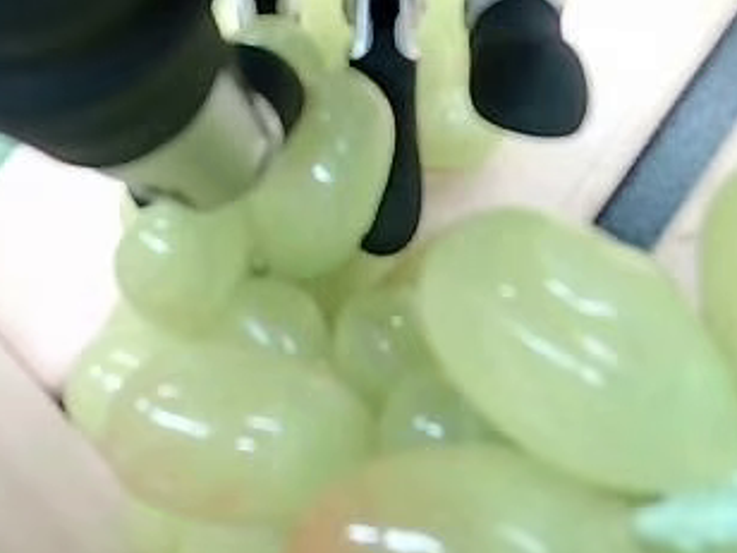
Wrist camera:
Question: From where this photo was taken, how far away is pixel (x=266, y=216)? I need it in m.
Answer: Approximately 0.123 m.

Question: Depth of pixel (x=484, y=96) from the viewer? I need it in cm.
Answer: It's 12.0 cm away.

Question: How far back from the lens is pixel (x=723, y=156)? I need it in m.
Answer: Approximately 0.178 m.

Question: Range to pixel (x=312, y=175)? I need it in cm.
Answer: 12.0 cm.

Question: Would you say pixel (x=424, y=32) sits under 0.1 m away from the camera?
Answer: No.

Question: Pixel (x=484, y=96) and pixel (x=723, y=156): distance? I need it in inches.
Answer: Approximately 3.3 in.

